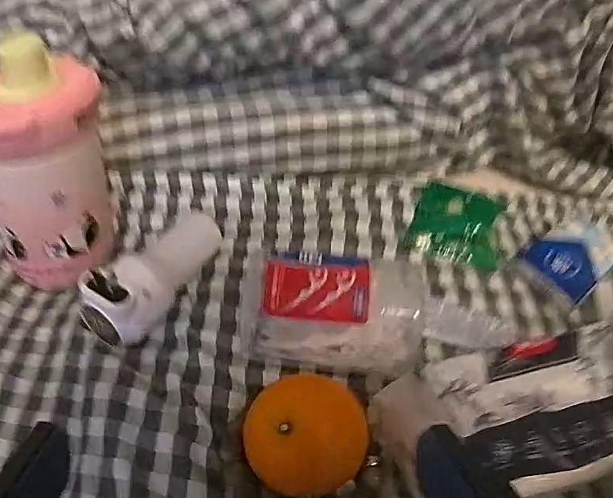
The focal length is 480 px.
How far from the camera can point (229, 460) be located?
20.2 centimetres

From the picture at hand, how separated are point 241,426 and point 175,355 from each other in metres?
0.057

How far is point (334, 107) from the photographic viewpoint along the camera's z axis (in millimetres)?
356

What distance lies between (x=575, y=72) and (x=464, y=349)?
10.39 inches

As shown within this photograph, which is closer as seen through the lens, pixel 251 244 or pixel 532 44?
pixel 251 244

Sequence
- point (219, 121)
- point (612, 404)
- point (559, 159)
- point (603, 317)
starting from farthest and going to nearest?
point (559, 159) > point (219, 121) > point (603, 317) > point (612, 404)

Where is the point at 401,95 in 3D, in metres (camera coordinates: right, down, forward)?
(0.075, -0.119, 0.357)

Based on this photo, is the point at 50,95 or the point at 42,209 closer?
the point at 50,95

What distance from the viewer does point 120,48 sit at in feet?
0.987

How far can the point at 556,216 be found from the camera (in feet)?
1.192

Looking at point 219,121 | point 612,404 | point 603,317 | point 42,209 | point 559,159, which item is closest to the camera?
point 612,404

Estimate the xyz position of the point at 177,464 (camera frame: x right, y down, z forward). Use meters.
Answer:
(-0.057, 0.098, 0.198)

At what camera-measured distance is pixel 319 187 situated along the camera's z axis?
366mm

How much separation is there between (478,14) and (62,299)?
1.148ft

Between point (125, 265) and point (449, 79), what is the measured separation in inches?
11.22

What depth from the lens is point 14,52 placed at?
0.658 ft

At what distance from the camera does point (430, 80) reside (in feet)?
1.181

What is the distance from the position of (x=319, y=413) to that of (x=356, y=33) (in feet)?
0.799

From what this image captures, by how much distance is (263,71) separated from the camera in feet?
1.082

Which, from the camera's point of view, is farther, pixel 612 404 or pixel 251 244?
pixel 251 244

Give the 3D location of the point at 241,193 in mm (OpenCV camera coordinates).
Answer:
(-47, -41, 354)

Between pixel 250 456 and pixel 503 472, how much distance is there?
10.5 centimetres

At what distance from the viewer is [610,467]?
0.166 meters
